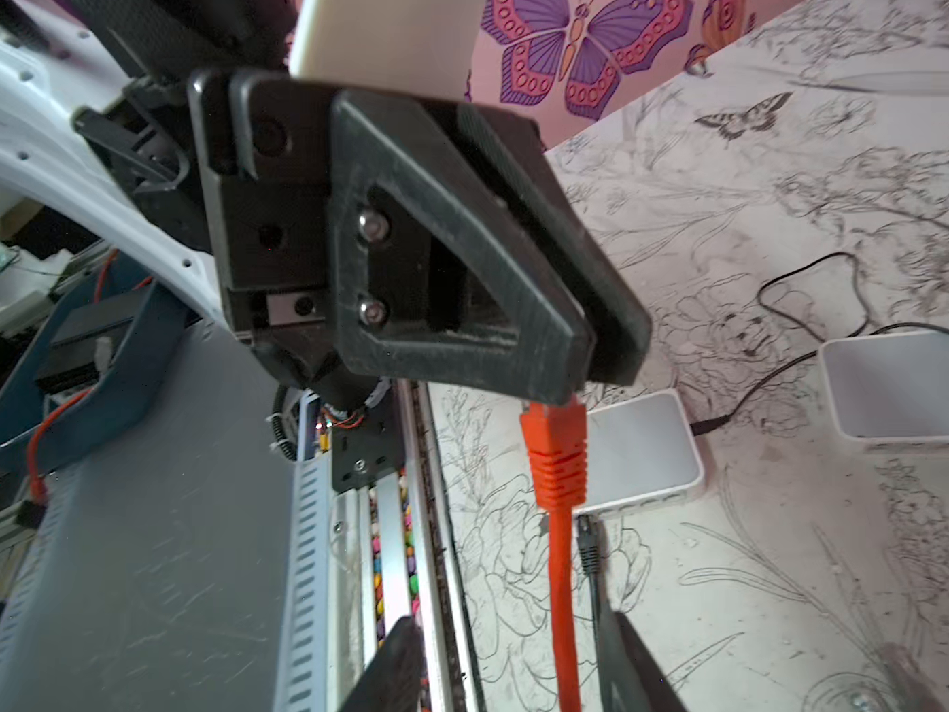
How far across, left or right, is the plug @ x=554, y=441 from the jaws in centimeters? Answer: Right by 1.2 cm.
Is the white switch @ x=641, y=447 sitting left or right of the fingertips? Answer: Right.
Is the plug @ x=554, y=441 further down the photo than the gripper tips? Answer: No.
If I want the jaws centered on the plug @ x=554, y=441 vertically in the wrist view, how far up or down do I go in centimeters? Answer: Up by 3.3 cm.
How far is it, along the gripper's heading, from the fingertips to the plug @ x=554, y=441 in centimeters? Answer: About 2.0 cm.
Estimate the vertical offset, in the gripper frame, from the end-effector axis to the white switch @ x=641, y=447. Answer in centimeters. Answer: Down by 9.0 cm.
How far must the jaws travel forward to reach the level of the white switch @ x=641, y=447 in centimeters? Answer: About 19.4 cm.
